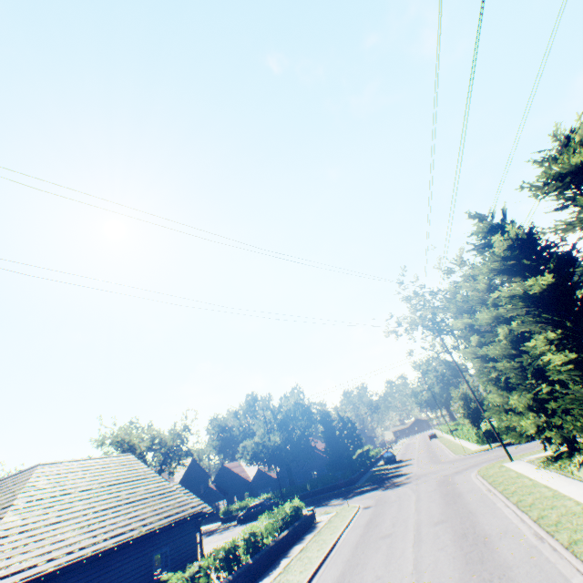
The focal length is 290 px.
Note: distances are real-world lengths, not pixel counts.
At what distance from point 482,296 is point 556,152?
11.6m

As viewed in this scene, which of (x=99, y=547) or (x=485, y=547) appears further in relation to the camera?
(x=99, y=547)

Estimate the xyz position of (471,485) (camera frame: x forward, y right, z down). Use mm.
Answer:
(18422, 11370, 12291)

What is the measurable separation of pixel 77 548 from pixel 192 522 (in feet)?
20.9

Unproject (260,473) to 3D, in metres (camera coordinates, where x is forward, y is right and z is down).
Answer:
(48.94, -5.12, 30.51)

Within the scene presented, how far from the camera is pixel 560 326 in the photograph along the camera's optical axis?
11.4 m

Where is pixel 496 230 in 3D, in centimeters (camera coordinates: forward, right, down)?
(1356, 956, -286)

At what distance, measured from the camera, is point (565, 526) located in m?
9.50

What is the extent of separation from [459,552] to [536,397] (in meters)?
8.70

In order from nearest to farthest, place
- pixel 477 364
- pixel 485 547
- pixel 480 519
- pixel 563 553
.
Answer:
1. pixel 563 553
2. pixel 485 547
3. pixel 480 519
4. pixel 477 364

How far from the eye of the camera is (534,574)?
7.80 metres

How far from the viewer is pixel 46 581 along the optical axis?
9719 millimetres

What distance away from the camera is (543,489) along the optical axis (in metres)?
13.4

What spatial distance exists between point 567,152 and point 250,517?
1674 inches

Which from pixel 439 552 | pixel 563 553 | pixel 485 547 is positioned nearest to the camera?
pixel 563 553

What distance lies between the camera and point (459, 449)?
36031mm

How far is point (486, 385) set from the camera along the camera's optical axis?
2088 cm

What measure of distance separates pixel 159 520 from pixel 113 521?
7.16ft

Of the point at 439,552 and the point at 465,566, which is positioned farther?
the point at 439,552

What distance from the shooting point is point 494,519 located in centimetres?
1216

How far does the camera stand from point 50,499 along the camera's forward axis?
12.9 meters

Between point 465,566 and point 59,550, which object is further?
point 59,550

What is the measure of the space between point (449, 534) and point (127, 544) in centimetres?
1337
